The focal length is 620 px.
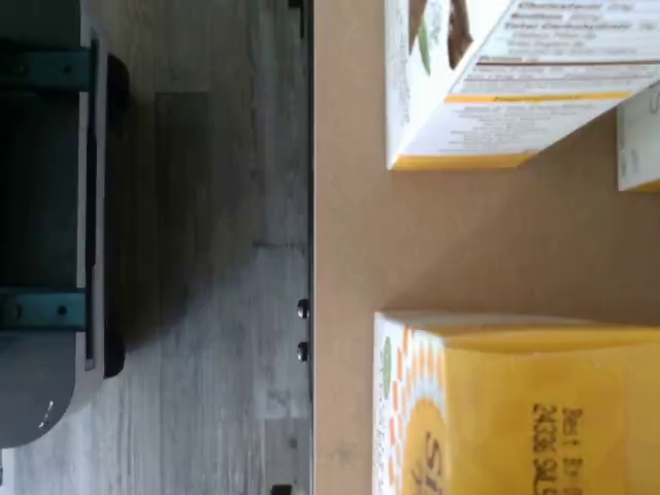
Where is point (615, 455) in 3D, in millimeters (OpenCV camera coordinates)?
(49, 35, 112)

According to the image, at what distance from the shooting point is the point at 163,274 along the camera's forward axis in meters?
0.952

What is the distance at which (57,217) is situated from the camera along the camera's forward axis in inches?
24.84

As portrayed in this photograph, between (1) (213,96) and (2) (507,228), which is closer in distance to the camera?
(2) (507,228)

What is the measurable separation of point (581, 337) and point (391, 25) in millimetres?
146

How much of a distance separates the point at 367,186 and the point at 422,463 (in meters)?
0.137

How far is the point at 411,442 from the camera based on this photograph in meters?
0.144

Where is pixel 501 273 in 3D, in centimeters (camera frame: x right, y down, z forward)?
(6.5, 0.6, 25.0)

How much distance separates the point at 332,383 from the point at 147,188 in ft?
2.584

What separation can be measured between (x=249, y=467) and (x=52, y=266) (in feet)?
1.517

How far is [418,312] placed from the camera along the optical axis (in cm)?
22.4

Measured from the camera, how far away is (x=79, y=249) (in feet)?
2.080

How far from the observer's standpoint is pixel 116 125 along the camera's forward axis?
2.743 feet

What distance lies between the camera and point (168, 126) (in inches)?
38.03

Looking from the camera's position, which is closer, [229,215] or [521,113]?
[521,113]

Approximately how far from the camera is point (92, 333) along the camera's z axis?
0.662m

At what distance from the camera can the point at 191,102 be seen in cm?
97.0

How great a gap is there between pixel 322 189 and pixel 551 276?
0.323 feet

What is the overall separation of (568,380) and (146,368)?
2.968 feet

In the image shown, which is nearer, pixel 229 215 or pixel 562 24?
pixel 562 24

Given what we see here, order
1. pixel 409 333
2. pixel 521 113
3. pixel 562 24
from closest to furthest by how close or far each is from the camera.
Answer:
pixel 562 24 < pixel 409 333 < pixel 521 113

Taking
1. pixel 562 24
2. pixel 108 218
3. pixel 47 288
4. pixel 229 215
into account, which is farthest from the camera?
pixel 229 215

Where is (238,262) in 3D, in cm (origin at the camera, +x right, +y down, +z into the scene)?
(-15.5, 0.6, 96.0)
